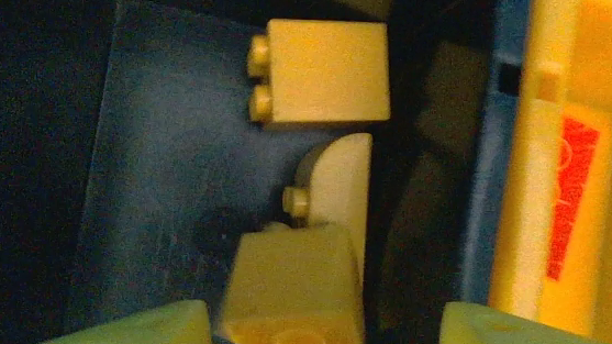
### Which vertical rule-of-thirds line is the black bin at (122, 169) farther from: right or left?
right

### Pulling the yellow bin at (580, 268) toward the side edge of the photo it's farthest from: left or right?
left

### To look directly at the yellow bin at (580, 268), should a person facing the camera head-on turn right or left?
left

